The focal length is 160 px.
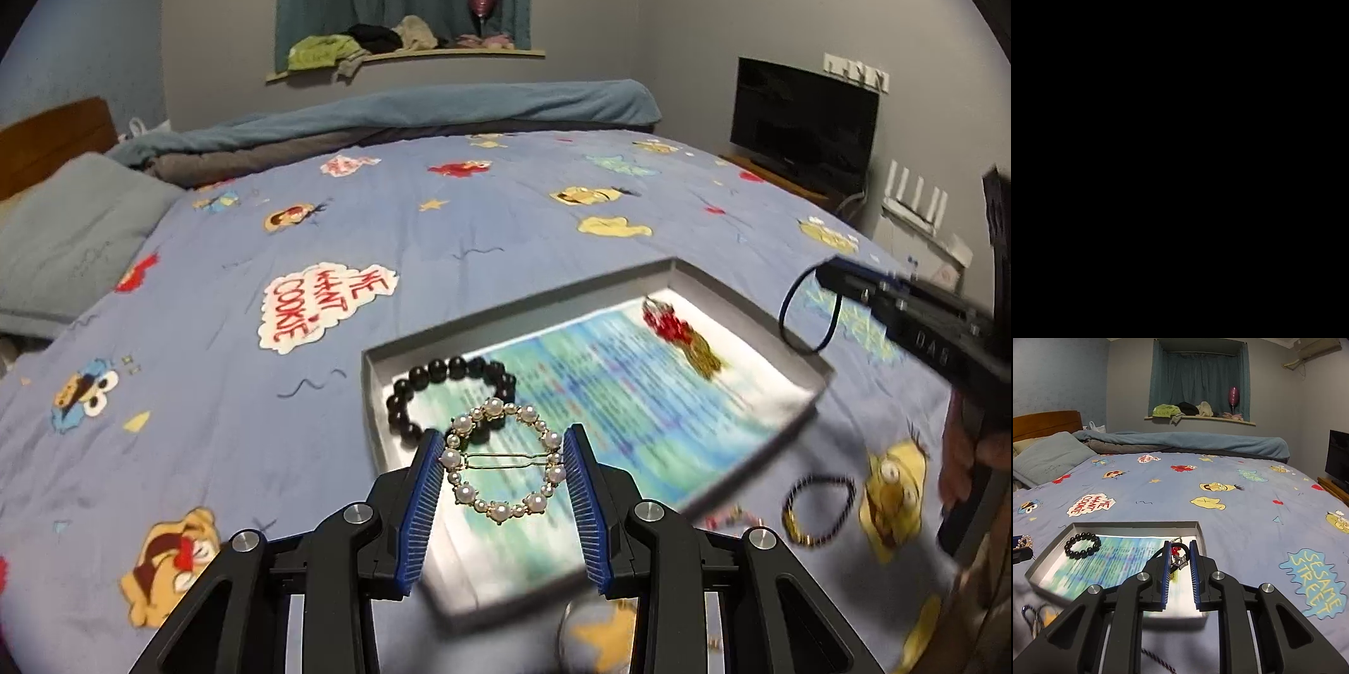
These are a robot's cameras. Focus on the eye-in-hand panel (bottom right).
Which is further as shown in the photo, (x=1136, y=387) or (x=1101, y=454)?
(x=1136, y=387)

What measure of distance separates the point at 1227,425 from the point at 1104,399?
74.93 inches

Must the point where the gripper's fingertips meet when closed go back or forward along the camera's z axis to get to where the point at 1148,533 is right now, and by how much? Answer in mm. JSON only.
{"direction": "forward", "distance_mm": 185}

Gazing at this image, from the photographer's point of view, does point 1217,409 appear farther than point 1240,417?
Yes

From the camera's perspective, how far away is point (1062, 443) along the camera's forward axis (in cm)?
88.9

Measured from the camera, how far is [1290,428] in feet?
5.946

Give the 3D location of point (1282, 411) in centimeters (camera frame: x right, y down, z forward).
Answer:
(152.4, -142.0, 171.3)

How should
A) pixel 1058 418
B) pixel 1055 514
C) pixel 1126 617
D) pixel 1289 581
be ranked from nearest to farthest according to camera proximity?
1. pixel 1126 617
2. pixel 1289 581
3. pixel 1055 514
4. pixel 1058 418

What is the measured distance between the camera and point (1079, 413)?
137.9cm

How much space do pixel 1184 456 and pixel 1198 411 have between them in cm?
153.1

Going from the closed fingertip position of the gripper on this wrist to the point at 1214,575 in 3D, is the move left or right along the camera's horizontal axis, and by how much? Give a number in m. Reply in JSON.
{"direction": "right", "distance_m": 0.018}

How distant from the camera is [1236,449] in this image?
1.046 metres

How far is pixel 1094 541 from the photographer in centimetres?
29.2

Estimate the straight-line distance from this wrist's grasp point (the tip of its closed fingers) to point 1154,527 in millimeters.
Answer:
189

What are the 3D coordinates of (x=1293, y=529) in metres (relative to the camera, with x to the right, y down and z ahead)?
(0.272, 0.055, 0.314)

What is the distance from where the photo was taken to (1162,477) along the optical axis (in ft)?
2.136

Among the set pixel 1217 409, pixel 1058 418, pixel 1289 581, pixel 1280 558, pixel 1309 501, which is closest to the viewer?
pixel 1289 581

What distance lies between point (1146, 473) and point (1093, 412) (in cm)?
181.5

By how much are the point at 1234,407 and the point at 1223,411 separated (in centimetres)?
21.6

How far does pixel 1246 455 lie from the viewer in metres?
1.046

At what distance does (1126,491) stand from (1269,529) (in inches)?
18.07

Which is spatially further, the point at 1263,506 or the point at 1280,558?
the point at 1263,506

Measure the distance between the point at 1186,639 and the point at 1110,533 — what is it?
0.260m

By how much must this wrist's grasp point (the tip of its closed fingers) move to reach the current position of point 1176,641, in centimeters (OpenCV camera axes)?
(-0.4, 11.7, 0.3)

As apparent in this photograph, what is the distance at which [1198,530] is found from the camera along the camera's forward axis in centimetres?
29.2

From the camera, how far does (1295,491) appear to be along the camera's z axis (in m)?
0.519

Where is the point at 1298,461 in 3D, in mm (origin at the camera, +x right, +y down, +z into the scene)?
(1707, -653, 1774)
